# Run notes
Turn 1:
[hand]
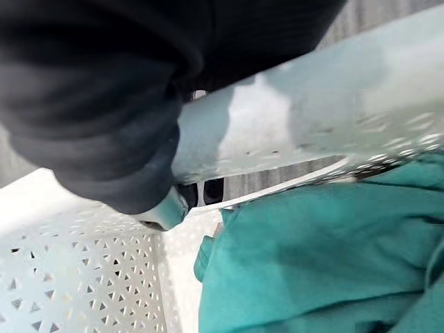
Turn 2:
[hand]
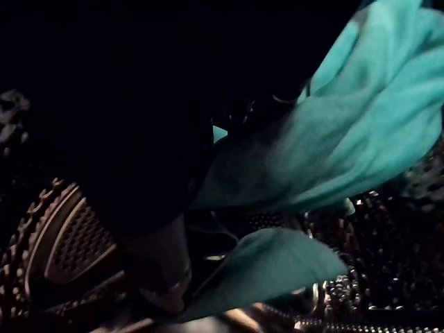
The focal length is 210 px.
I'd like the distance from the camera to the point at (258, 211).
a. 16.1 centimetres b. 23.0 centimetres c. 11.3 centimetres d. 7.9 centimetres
c.
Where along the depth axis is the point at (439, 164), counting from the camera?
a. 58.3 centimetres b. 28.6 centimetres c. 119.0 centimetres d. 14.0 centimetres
d.
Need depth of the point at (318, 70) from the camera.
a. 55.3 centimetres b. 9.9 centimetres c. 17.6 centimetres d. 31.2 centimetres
b.
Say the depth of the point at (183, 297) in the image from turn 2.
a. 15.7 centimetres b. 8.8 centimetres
b.
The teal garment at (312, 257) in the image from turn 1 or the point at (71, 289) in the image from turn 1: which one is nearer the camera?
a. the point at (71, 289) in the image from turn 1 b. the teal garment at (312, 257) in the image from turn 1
b.
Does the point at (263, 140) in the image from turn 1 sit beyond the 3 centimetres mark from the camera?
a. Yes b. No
a.
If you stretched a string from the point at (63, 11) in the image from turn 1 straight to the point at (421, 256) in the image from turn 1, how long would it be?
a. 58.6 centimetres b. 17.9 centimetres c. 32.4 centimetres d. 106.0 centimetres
b.
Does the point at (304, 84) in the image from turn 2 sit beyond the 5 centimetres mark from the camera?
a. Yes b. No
a.
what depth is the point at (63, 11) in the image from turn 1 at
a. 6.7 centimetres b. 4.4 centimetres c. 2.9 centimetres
c.
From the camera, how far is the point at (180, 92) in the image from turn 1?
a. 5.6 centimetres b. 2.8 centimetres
a.
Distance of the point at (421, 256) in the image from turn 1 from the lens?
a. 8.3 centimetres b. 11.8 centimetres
b.
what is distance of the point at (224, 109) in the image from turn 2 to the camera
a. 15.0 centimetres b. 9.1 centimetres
b.
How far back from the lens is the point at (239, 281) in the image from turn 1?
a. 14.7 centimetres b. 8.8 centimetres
a.
